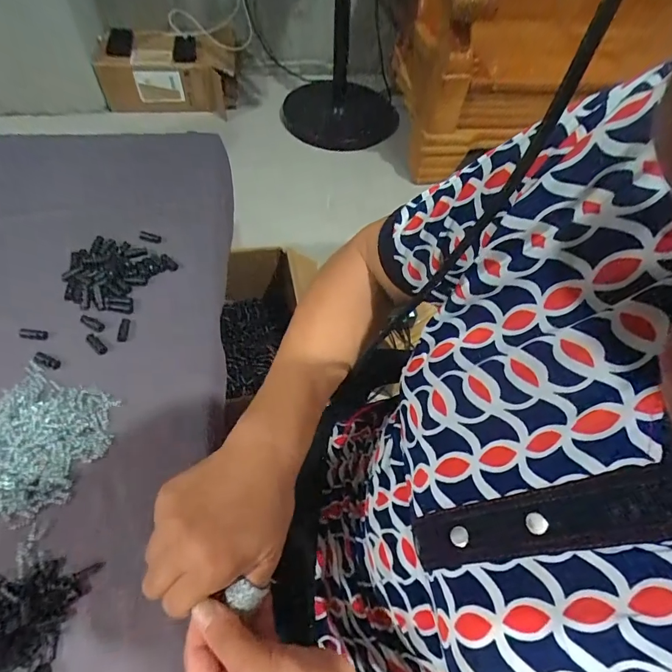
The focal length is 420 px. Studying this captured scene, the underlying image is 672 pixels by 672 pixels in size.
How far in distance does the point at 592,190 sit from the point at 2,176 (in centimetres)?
65.5

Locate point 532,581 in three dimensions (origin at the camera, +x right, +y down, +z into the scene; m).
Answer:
(0.096, 0.119, 0.203)

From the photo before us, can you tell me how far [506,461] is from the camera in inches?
9.14

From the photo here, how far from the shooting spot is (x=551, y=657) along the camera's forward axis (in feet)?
0.61

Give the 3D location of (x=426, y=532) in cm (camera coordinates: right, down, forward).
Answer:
(5.5, 11.9, 25.2)

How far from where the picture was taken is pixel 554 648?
186 mm

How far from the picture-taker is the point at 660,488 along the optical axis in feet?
0.56

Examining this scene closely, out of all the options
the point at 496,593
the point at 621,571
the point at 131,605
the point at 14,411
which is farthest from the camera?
the point at 14,411

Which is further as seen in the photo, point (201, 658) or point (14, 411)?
point (14, 411)

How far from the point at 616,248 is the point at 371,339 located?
0.20 metres

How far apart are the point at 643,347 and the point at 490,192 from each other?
0.433 ft

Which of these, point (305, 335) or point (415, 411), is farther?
point (305, 335)

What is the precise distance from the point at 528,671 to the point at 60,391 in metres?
0.41

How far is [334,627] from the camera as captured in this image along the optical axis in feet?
1.18

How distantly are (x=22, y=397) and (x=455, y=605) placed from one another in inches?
15.28

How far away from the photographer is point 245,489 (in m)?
0.28

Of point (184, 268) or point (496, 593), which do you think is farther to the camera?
point (184, 268)

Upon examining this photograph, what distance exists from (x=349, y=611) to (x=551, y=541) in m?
0.22

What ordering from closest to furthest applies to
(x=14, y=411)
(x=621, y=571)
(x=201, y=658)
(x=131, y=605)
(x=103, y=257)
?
(x=621, y=571) < (x=201, y=658) < (x=131, y=605) < (x=14, y=411) < (x=103, y=257)

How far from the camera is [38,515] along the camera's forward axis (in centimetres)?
33.0

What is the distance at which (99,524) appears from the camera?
0.33 metres

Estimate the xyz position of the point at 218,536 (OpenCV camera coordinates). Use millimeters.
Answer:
(-73, 125, 260)

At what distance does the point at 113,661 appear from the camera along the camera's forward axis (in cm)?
28.8
